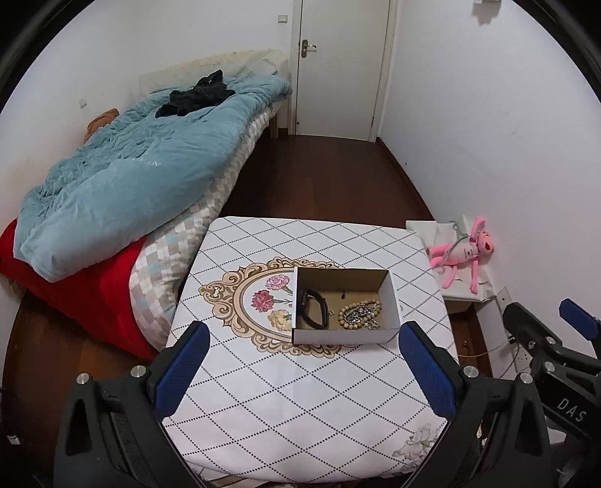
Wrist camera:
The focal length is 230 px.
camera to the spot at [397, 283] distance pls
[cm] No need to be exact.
The spot at [397, 283] sits about 48 centimeters away.
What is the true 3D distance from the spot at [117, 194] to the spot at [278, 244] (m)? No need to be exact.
Looks like 0.41 meters.
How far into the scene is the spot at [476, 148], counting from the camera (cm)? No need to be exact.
Approximately 77 centimeters.
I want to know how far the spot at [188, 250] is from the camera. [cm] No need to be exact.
52 centimeters, roughly.
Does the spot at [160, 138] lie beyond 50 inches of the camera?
no
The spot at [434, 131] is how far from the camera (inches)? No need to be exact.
It's 44 inches away.
